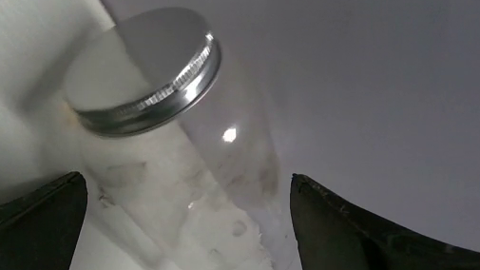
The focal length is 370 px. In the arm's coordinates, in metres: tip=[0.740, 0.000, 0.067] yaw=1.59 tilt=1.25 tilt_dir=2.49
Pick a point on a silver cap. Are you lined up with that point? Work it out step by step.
Silver cap: at (144, 69)
Going straight down, the gripper lands at: (115, 175)
Gap right in the image ≈ -0.038 m, ignoring height (the point only appears right of the landing spot because of the viewpoint)
Gap up in the image ≈ 0.039 m
Image right, in the arm's axes = (cos(yaw), sin(yaw)) = (cos(1.59), sin(1.59)) = (-0.019, 1.000)
Image up, in the arm's axes = (-sin(yaw), cos(yaw)) = (-1.000, -0.019)
Move = gap right · image right + gap up · image up = -0.038 · (-0.019, 1.000) + 0.039 · (-1.000, -0.019) = (-0.038, -0.039) m
Target = tip + move = (0.740, 0.000) + (-0.038, -0.039) = (0.702, -0.039) m
Length of the move = √((-0.038)² + (-0.039)²) = 0.054 m
Lined up (within 0.02 m)? 0.054 ≥ 0.02, so no
